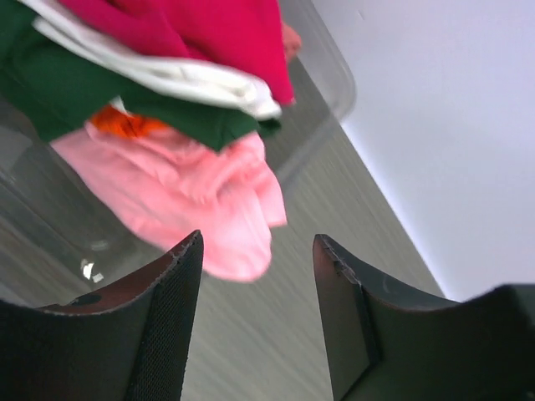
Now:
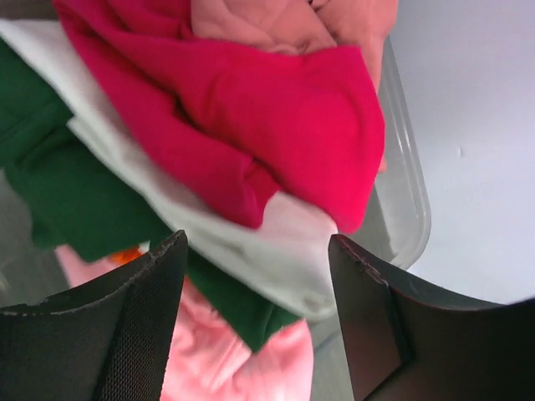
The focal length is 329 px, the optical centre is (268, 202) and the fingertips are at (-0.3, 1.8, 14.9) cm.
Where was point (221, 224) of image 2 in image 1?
[167, 60]
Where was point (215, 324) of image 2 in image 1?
[194, 156]
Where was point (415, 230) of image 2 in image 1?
[343, 87]
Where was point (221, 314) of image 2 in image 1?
[196, 139]
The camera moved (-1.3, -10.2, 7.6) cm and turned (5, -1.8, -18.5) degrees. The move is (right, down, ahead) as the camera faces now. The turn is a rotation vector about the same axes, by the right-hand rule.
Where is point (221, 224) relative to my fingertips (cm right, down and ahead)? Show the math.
Same point in image 1: (167, 60)
Lens distortion: small
Without the rotation = (167, 60) rotated by (-5, 1.8, 18.5) degrees = (225, 72)
Shift in y = 72 - 224 = -152 px
Pixels from centre = 72 - 202 = -130 px
Depth = (focal length * move down - pixels from centre * move ahead) / shift = (329 * (-10.2) - (-130) * 7.6) / (-152) = (-3355.8 - (-988)) / (-152) = -2367.8 / (-152) = 15.6 cm
Right of the camera = (x - centre x) * depth / focal length = (221 - 268) * 15.6 / 329 = -2.2 cm
Down from the camera = (y - centre y) * depth / focal length = (224 - 202) * 15.6 / 329 = 1.0 cm
Offset = (right, down, depth) - fingertips = (-2.2, 1.0, 15.6) - (-0.3, 1.8, 14.9) = (-1.9, -0.8, 0.7) cm
Between the fingers? maybe
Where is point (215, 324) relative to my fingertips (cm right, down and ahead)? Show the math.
Same point in image 1: (194, 156)
Lens distortion: small
Without the rotation = (194, 156) rotated by (-5, 1.8, 18.5) degrees = (219, 166)
Shift in y = 166 - 324 = -158 px
Pixels from centre = 166 - 202 = -36 px
Depth = (focal length * move down - pixels from centre * move ahead) / shift = (329 * (-10.2) - (-36) * 7.6) / (-158) = (-3355.8 - (-273.6)) / (-158) = -3082.2 / (-158) = 19.5 cm
Right of the camera = (x - centre x) * depth / focal length = (215 - 268) * 19.5 / 329 = -3.1 cm
Down from the camera = (y - centre y) * depth / focal length = (324 - 202) * 19.5 / 329 = 7.2 cm
Offset = (right, down, depth) - fingertips = (-3.1, 7.2, 19.5) - (-0.3, 1.8, 14.9) = (-2.8, 5.4, 4.6) cm
Between the fingers? no
